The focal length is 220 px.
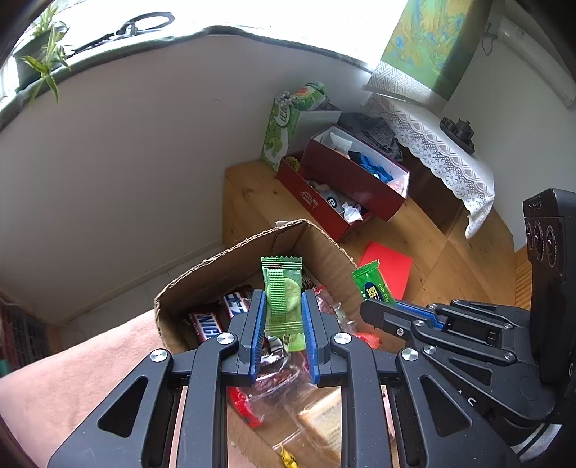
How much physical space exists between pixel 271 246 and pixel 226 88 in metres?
0.48

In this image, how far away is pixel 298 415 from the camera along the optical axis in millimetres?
142

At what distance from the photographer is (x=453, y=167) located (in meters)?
0.66

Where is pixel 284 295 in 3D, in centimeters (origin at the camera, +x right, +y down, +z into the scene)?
(0.1, 3.3, 12.6)

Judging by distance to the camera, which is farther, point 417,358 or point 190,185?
point 190,185

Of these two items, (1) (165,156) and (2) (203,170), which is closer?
(1) (165,156)

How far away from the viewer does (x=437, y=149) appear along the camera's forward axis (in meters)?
0.69

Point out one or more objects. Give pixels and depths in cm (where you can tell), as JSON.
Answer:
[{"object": "green cookie packet", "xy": [283, 293], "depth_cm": 12.6}, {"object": "open cardboard box", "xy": [230, 257], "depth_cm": 18.5}, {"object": "lace-covered table", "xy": [432, 144]}]

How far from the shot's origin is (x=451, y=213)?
3.295 ft

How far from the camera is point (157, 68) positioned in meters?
0.30

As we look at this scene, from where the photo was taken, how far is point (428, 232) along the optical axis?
78.5 centimetres

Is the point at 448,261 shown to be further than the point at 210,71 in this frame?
Yes

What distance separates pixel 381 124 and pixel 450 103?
144.5 centimetres

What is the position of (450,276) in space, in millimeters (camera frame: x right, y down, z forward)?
(652, 146, 680)

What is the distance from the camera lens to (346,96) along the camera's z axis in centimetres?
73.4

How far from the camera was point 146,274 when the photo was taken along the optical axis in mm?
811

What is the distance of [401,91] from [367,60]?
362 mm

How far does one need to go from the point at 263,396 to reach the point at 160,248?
0.78 metres
